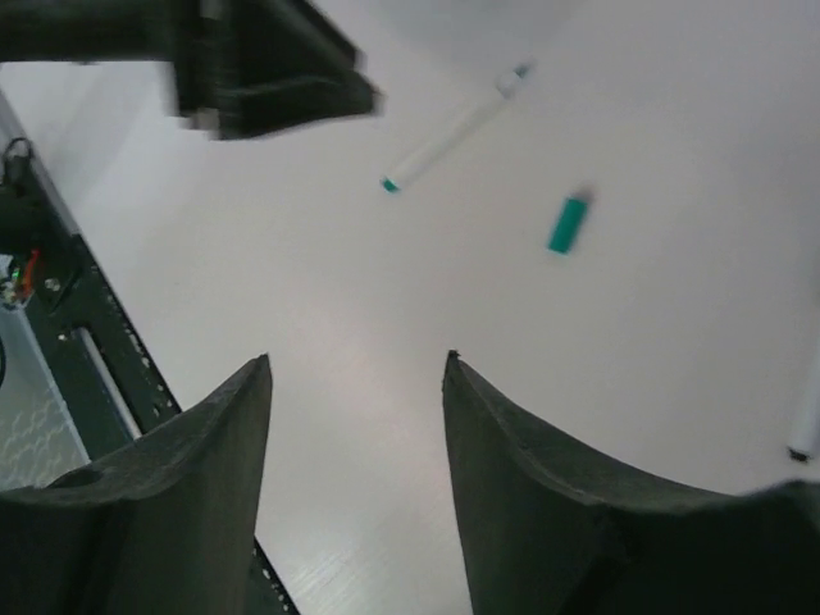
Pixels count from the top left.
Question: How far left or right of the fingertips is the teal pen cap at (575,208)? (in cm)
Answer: 11.9 cm to the right

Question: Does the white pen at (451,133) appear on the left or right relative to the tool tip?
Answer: right

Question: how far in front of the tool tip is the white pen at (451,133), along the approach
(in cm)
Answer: 22.6 cm

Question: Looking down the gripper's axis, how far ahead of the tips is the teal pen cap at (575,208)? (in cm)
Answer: 15.2 cm

